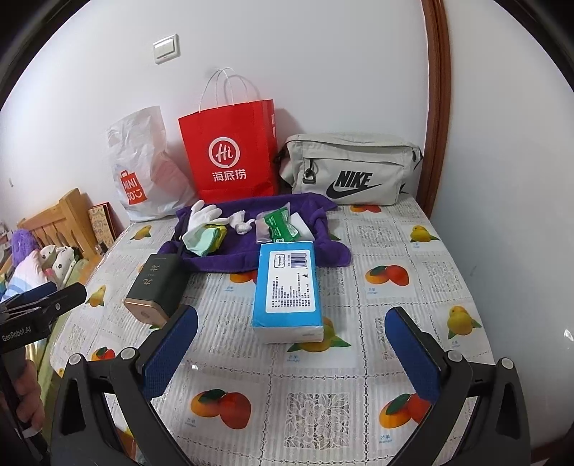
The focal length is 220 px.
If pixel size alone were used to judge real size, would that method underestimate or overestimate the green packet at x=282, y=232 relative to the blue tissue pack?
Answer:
underestimate
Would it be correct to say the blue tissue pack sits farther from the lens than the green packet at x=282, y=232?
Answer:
no
